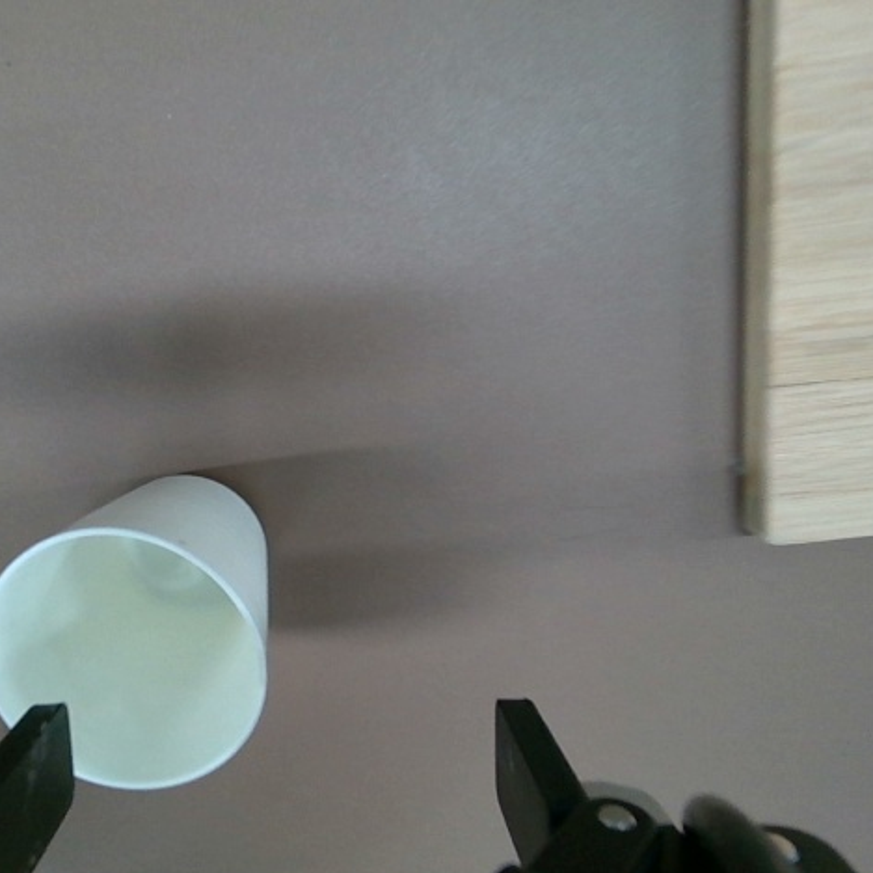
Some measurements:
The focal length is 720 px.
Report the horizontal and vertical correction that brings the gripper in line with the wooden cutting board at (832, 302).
16.7 centimetres right, 9.8 centimetres up
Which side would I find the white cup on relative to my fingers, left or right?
left
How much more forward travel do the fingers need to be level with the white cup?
8.1 centimetres
